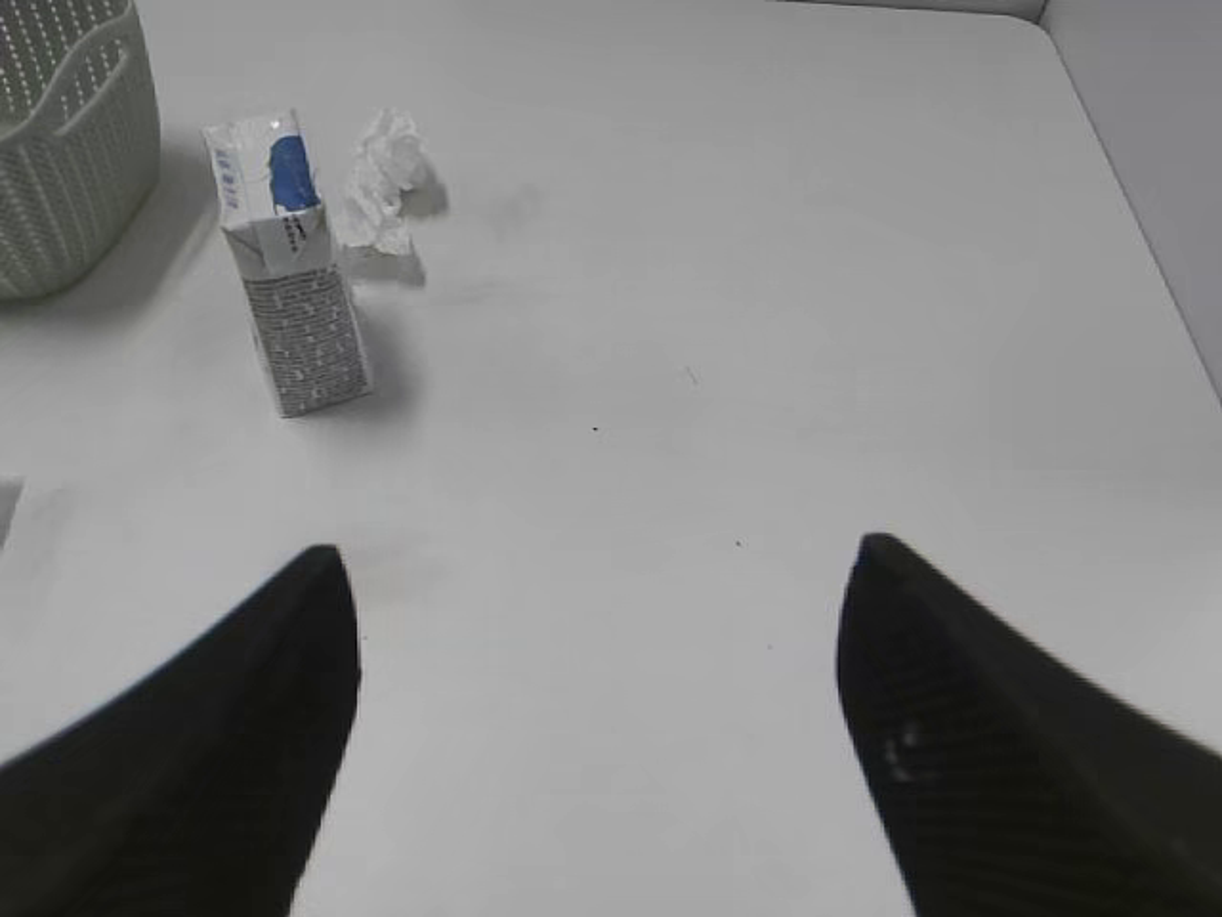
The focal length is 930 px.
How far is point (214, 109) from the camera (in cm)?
52.6
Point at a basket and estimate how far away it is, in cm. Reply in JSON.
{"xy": [79, 100], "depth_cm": 41.5}
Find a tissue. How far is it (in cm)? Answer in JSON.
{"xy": [388, 167], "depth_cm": 45.8}
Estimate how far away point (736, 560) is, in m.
0.366
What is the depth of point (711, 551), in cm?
36.9
